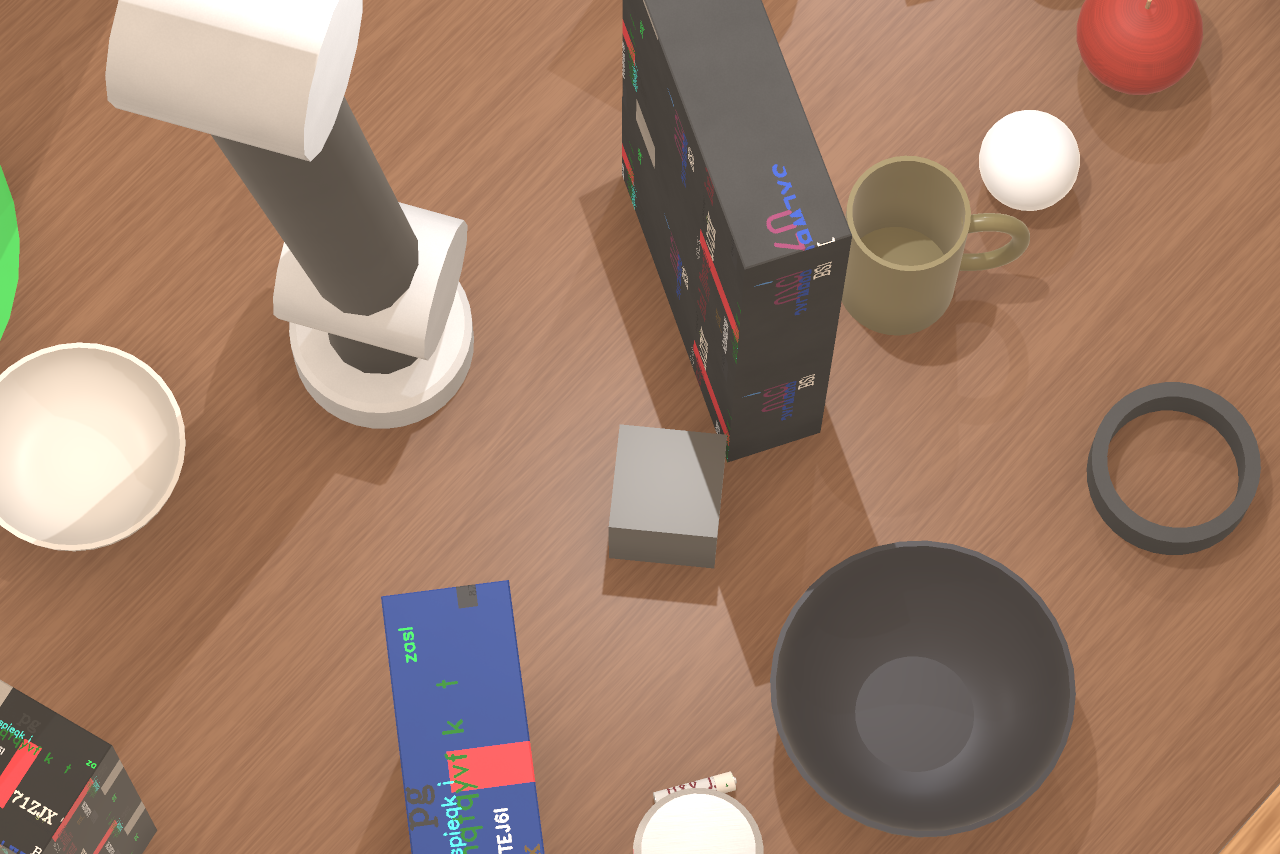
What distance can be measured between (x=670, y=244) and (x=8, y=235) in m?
0.378

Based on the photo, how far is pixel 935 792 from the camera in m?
2.026

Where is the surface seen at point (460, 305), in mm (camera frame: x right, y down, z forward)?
(-99, -67, 2085)

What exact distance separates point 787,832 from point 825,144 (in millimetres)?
402

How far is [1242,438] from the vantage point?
81.68 inches

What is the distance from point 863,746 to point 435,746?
13.83 inches

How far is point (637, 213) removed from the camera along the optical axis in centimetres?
213.4

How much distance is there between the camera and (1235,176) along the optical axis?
2.150 meters

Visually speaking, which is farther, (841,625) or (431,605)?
(841,625)

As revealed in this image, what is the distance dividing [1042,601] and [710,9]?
1.247ft

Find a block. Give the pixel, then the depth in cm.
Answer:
[666,496], 202.6 cm

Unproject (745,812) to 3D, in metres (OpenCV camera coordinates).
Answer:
(0.053, 0.195, 1.908)

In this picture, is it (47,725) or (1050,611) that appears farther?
(1050,611)

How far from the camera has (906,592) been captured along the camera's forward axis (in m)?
2.045

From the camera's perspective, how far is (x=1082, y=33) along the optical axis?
2.132 m

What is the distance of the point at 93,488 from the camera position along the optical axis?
6.832 ft

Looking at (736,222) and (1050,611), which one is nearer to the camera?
(736,222)

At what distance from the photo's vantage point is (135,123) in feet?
7.076
